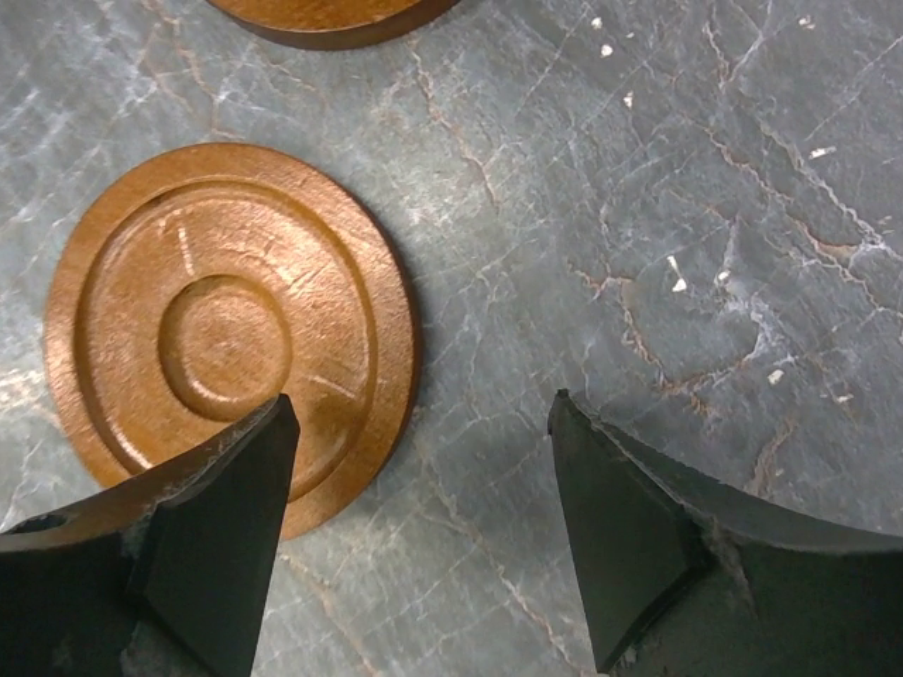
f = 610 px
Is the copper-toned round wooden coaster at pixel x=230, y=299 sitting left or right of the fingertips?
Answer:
Left, judging by the image.
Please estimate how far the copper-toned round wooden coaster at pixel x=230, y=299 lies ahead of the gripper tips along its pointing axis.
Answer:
Still 0.03 meters.
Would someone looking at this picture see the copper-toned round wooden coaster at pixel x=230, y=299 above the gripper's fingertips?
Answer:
Yes.
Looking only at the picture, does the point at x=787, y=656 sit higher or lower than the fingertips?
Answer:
In the picture, the point at x=787, y=656 appears lower than the fingertips.
